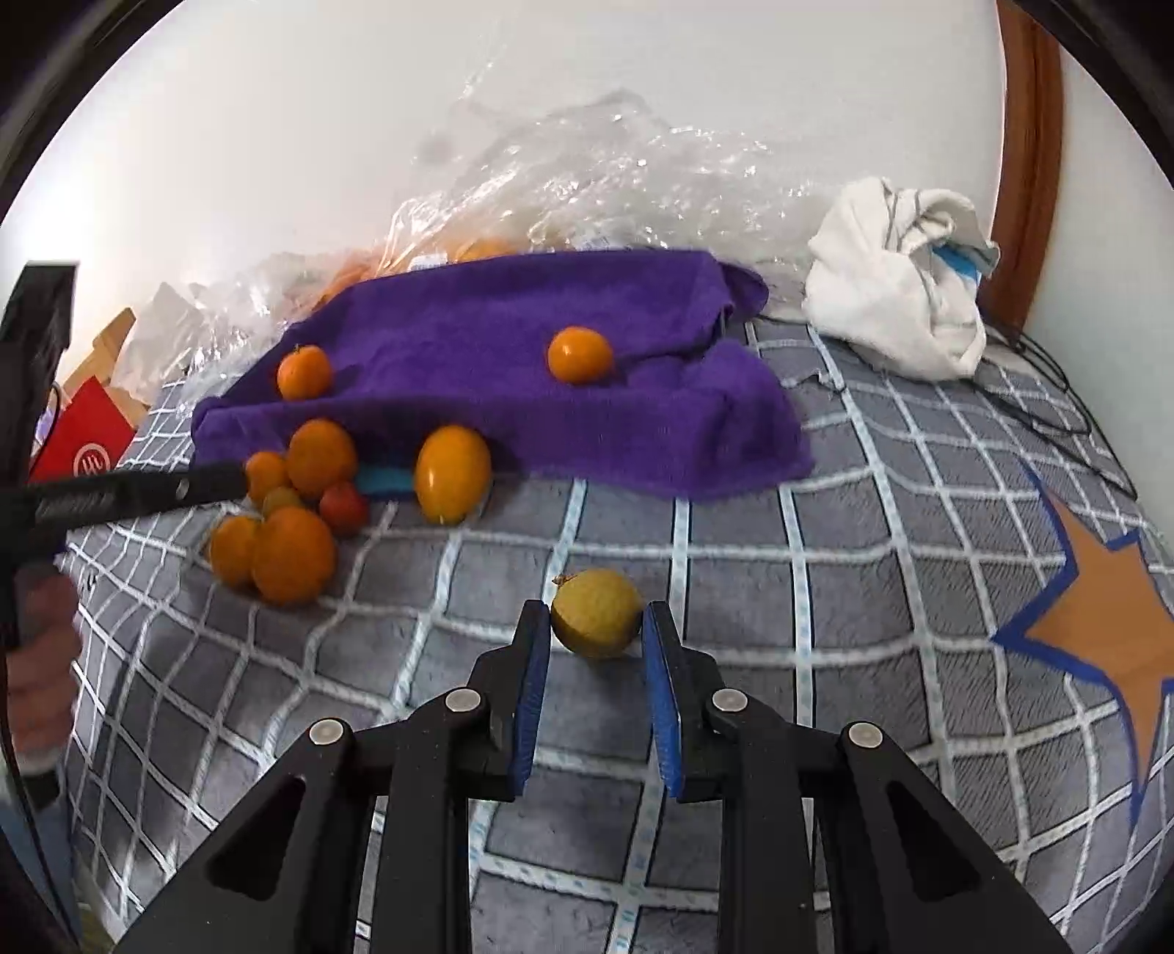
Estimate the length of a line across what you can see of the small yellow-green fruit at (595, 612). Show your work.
Actual size ~ 2.5 cm
Opposite edges: (588, 658), (603, 569)
Apparent size = sqrt((603 - 588)**2 + (658 - 569)**2) = 90 px
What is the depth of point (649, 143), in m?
0.32
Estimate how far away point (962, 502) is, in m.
0.15
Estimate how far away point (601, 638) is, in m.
0.11
